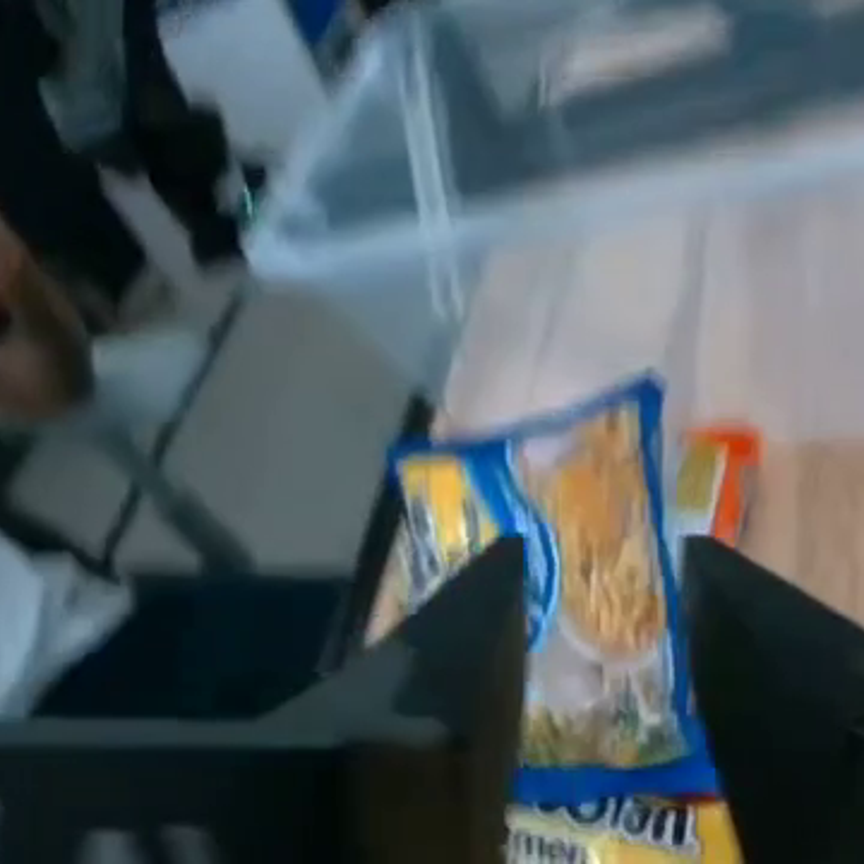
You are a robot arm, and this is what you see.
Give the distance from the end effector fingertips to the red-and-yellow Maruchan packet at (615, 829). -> ~5.4 in
